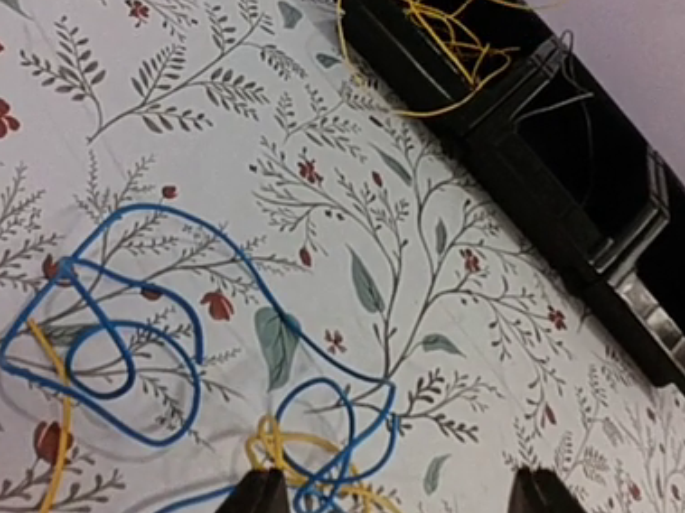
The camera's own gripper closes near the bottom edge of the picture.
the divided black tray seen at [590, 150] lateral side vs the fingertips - right
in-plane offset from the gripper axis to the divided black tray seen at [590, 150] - right by 15.7 centimetres, down by 10.0 centimetres
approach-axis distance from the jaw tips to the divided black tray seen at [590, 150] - 39.6 centimetres
